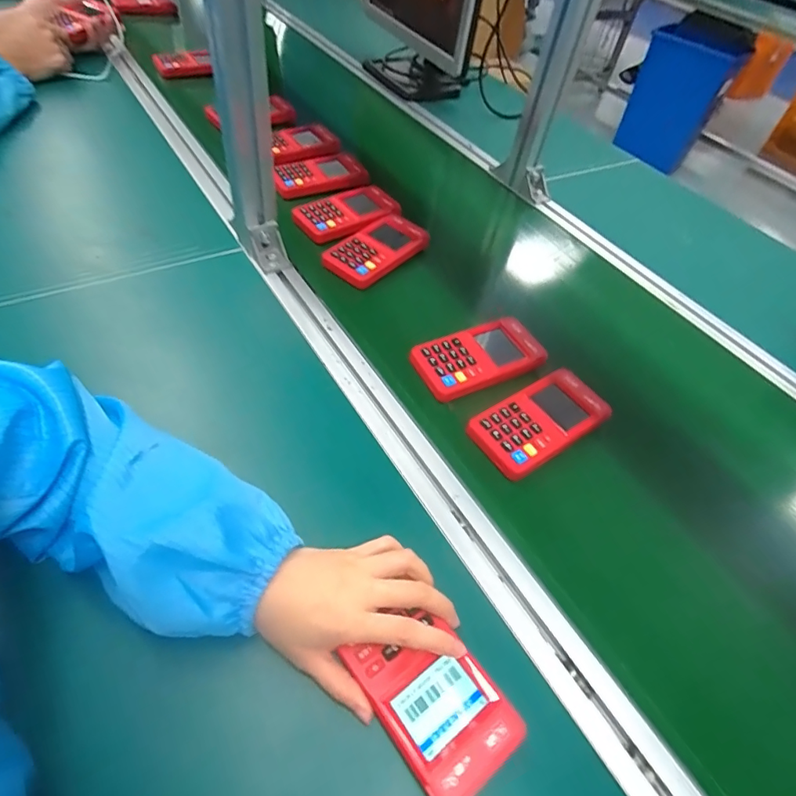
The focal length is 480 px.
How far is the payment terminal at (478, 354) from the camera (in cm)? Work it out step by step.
Edge pixels: (420, 378), (533, 336)
Actual span ≈ 12.8 cm
Apparent span = √((533 - 420)² + (378 - 336)²) = 121 px
Depth = focal length · actual span / apparent span = 480 · 12.8 / 121 = 50.8 cm
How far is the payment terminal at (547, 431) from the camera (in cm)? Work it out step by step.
Edge pixels: (485, 455), (587, 386)
Actual span ≈ 12.0 cm
Apparent span = √((587 - 485)² + (455 - 386)²) = 123 px
Depth = focal length · actual span / apparent span = 480 · 12.0 / 123 = 46.8 cm
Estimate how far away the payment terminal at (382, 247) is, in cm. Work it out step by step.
Edge pixels: (337, 276), (415, 224)
Actual span ≈ 12.1 cm
Apparent span = √((415 - 337)² + (276 - 224)²) = 94 px
Depth = focal length · actual span / apparent span = 480 · 12.1 / 94 = 61.8 cm
